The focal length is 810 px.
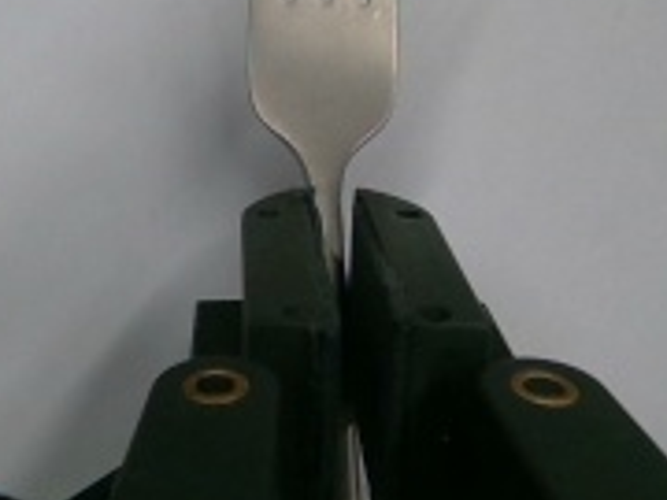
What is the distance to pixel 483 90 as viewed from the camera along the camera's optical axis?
0.157 m

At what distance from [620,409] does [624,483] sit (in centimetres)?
1.0

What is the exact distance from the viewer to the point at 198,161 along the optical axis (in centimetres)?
14.2

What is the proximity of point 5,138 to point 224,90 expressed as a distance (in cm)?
4.1

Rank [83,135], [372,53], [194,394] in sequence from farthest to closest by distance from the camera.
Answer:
[83,135], [372,53], [194,394]

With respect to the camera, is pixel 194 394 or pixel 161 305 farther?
pixel 161 305

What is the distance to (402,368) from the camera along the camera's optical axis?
77 mm

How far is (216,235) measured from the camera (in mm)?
136

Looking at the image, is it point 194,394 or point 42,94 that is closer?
point 194,394

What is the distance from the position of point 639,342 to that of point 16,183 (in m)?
0.108

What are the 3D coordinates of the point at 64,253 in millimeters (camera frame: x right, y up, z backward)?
(-45, -1, -131)

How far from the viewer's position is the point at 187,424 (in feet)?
0.212

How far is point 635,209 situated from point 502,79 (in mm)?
35

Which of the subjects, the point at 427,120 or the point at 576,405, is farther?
the point at 427,120

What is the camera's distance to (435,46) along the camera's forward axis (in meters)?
0.160

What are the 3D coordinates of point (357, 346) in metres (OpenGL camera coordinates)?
(0.002, -0.010, -0.090)

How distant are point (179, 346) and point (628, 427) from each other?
0.076 meters

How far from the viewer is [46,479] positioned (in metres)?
0.115

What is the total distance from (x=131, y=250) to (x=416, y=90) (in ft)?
0.205

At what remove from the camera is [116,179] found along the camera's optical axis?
0.453 ft

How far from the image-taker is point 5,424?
11.8cm

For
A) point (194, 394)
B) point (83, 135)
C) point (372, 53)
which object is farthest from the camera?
point (83, 135)

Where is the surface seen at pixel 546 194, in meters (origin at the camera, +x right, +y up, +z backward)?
(0.038, 0.010, -0.148)
